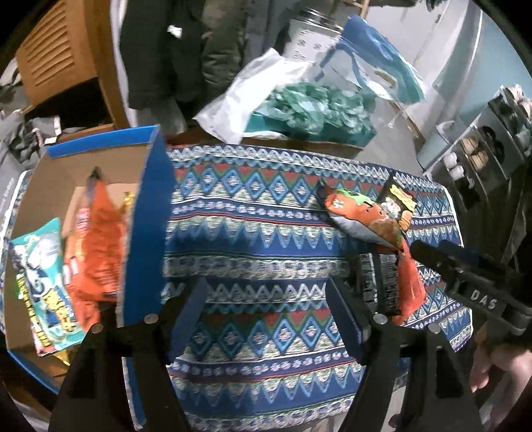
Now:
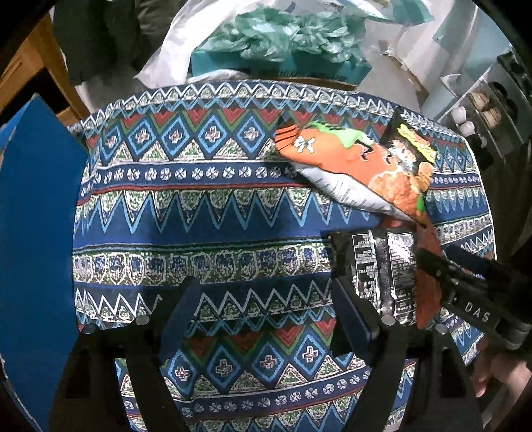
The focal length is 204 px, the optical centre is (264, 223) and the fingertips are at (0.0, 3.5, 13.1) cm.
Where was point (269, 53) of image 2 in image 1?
[310, 128]
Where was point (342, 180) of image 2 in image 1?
[354, 223]
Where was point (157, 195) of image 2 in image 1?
[246, 223]
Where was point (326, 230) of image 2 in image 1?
[344, 252]
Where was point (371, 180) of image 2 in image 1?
[370, 223]
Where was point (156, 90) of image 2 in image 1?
[236, 146]
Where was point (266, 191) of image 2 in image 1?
[310, 227]
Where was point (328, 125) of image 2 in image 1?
[350, 192]
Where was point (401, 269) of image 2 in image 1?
[388, 274]
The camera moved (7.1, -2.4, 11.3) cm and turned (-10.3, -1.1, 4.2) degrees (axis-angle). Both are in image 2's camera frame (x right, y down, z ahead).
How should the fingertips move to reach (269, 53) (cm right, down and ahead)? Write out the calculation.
Match in image 1: (310, 128)
Lens distortion: too large to triangulate
Depth ≈ 19.8 cm
Right of the camera ≈ 0.7 cm
Down from the camera ≈ -22.4 cm
Offset = (right, down, depth) − fingertips = (0.7, -22.4, 19.8) − (0.0, 3.5, 13.1) = (0.7, -25.9, 6.7) cm
Between the fingers? no
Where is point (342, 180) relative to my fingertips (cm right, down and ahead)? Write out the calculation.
Match in image 1: (354, 223)
Lens distortion: too large to triangulate
Depth ≈ 15.1 cm
Right of the camera ≈ 6.2 cm
Down from the camera ≈ -3.4 cm
Offset = (right, down, depth) − fingertips = (6.2, -3.4, 15.1) − (0.0, 3.5, 13.1) = (6.2, -6.9, 2.0) cm
Between the fingers? no
